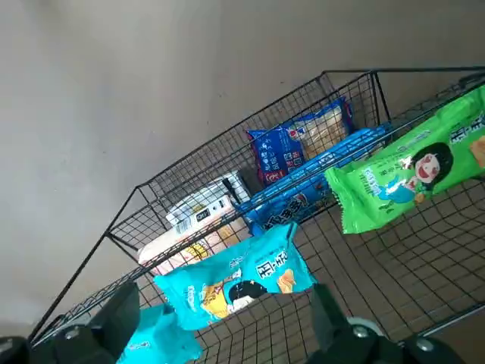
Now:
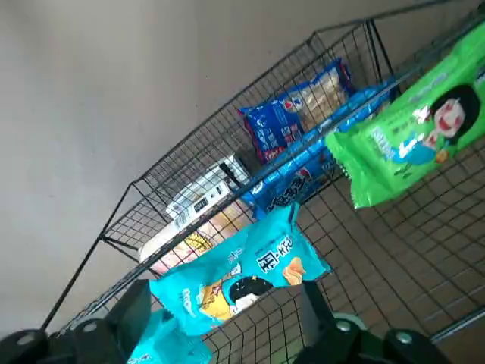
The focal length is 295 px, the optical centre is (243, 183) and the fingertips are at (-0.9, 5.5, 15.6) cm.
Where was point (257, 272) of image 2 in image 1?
[255, 278]
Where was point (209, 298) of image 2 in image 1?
[211, 296]
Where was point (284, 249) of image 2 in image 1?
[280, 260]
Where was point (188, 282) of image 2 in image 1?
[193, 280]
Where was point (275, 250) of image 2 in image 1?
[273, 260]
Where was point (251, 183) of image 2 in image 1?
[253, 201]
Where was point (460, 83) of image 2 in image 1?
[438, 141]
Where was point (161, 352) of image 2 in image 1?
[159, 341]
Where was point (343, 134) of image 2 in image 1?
[341, 170]
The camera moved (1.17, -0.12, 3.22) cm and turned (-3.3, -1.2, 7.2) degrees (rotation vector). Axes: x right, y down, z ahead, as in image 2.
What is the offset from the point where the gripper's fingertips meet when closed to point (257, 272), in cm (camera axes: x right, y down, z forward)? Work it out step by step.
Match in image 1: (255, 278)
Lens distortion: small
Corrected for the turn = (255, 278) rotated by (3.3, 1.2, -7.2) degrees = (272, 257)
Disparity in x = 272 - 257 = 15 px
Pixels from centre = 272 - 243 = 29 px
Depth = (focal length * move right - pixels from centre * move ahead) / disparity = (295 * 1.17 - 29 * 3.22) / 15 = (345.15 - 93.38) / 15 = 251.77 / 15 = 16.8 cm
Right of the camera = (x - centre x) * depth / focal length = (257 - 243) * 16.8 / 295 = 0.8 cm
Down from the camera = (y - centre y) * depth / focal length = (272 - 183) * 16.8 / 295 = 5.1 cm
Offset = (right, down, depth) - fingertips = (0.8, 5.1, 16.8) - (-0.9, 5.5, 15.6) = (1.7, -0.4, 1.2) cm
Between the fingers? maybe
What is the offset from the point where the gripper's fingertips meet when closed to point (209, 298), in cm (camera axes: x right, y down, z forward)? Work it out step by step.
Match in image 1: (211, 296)
Lens distortion: small
Corrected for the turn = (211, 296) rotated by (3.3, 1.2, -7.2) degrees = (231, 279)
Disparity in x = 231 - 209 = 22 px
Pixels from centre = 231 - 243 = -12 px
Depth = (focal length * move right - pixels from centre * move ahead) / disparity = (295 * 1.17 - (-12) * 3.22) / 22 = (345.15 - (-38.64)) / 22 = 383.79 / 22 = 17.4 cm
Right of the camera = (x - centre x) * depth / focal length = (209 - 243) * 17.4 / 295 = -2.0 cm
Down from the camera = (y - centre y) * depth / focal length = (298 - 183) * 17.4 / 295 = 6.8 cm
Offset = (right, down, depth) - fingertips = (-2.0, 6.8, 17.4) - (-0.9, 5.5, 15.6) = (-1.1, 1.3, 1.8) cm
Between the fingers? no
